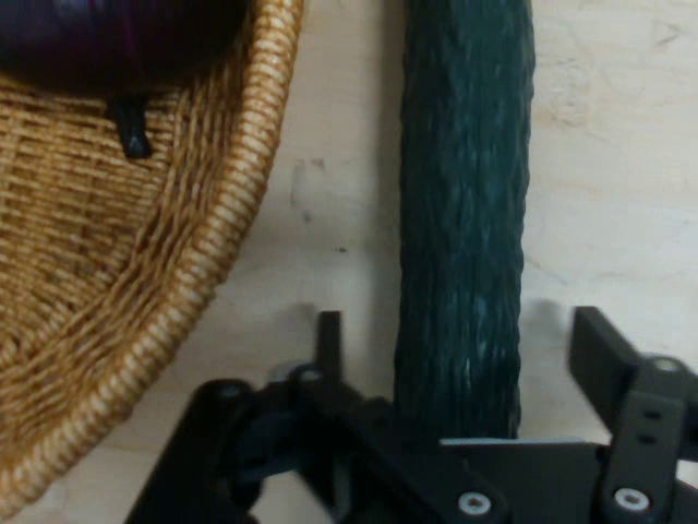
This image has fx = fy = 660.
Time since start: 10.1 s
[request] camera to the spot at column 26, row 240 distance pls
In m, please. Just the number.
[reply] 0.215
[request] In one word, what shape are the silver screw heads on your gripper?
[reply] Round
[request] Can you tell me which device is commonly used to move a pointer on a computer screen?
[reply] A mouse
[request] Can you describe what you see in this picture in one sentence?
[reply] A dark green cucumber lies on a pale wooden surface between my open black gripper jaws, next to a wicker basket with a dark purple eggplant in it.
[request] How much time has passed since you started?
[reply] 10.1 seconds
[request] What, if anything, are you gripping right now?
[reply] Nothing clearly gripped; the jaws look open
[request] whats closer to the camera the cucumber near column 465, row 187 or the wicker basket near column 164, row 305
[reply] wicker basket
